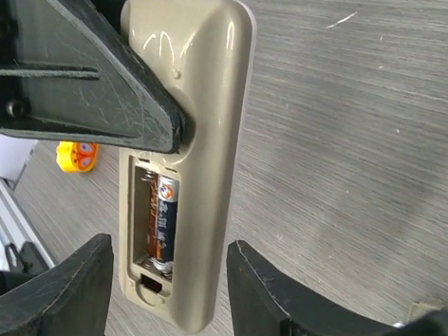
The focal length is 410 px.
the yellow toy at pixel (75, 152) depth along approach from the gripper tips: 12 inches
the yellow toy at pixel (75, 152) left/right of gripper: left
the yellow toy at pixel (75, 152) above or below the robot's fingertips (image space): above
